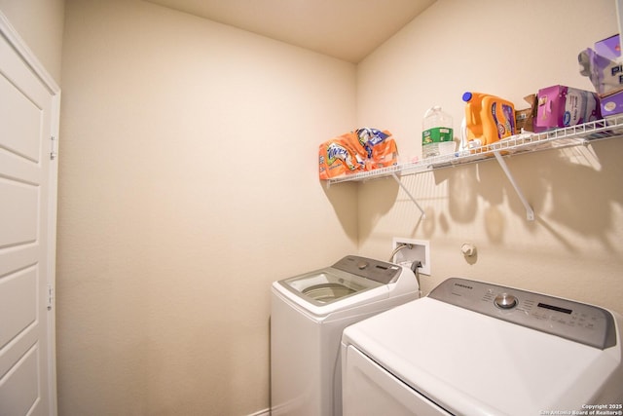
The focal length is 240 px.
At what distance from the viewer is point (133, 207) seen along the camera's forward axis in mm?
1414

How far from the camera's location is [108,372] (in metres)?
1.34

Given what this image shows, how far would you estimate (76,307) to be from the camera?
1.29 metres

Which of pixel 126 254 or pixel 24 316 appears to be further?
pixel 126 254

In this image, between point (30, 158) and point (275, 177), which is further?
point (275, 177)

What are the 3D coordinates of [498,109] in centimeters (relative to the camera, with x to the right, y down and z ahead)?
(82, -43, 104)

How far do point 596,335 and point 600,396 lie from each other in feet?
0.78

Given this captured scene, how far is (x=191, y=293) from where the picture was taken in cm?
153

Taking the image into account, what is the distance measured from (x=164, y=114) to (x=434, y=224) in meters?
1.83

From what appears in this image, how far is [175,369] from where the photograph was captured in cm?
148

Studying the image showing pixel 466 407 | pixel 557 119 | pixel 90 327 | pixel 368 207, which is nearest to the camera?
pixel 466 407

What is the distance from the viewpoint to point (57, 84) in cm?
125

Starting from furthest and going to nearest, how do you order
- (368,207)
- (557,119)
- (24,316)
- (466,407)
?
(368,207), (24,316), (557,119), (466,407)

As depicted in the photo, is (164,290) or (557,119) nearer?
(557,119)

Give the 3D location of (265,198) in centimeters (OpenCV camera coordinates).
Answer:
(-34, -7, 176)

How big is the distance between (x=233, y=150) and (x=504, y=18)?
1673 mm

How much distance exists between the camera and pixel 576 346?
27.9 inches

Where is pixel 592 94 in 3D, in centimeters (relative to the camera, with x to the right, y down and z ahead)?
(97, -39, 82)

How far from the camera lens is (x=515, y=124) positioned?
3.58 feet

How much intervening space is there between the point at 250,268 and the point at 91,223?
94 centimetres

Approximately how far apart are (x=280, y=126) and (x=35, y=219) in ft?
4.73

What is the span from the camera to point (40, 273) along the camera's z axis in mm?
1137

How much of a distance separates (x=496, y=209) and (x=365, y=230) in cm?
99
